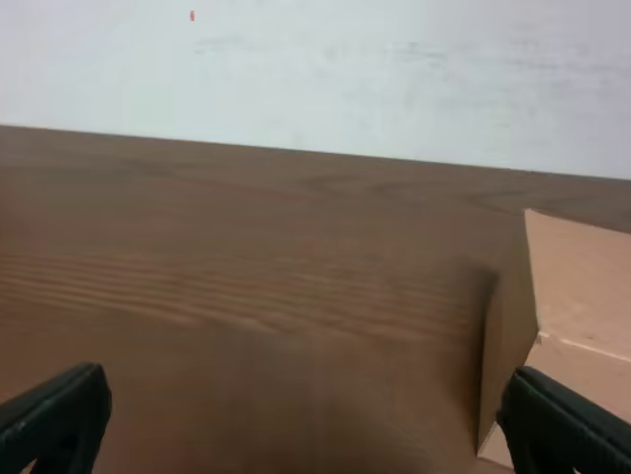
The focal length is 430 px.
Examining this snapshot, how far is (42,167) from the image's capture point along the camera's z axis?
525mm

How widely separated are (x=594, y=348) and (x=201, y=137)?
55.2cm

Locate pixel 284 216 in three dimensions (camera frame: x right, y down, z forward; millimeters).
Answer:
(-34, -22, 467)

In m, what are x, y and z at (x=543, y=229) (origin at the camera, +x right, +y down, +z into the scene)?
(0.146, -0.005, 0.276)

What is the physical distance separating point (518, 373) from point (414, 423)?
7.96 inches

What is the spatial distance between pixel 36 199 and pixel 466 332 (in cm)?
46.2

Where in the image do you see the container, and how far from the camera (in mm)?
(629, 316), 209 mm

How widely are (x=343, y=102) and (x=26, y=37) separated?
43.1 centimetres

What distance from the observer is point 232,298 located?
0.355 m

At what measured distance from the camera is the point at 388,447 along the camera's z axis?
258mm

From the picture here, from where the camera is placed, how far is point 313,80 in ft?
1.844

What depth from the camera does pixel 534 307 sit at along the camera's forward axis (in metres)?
0.212

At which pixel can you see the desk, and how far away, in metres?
(209, 263), 0.391 metres

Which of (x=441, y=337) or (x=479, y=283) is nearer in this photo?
(x=441, y=337)

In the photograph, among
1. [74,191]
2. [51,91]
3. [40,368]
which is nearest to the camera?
[40,368]

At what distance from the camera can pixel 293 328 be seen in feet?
1.092

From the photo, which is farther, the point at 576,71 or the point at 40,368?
the point at 576,71

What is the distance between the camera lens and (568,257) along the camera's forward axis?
9.86 inches

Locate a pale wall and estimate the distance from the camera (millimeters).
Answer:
[339, 66], 550 millimeters

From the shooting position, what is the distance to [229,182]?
20.59 inches
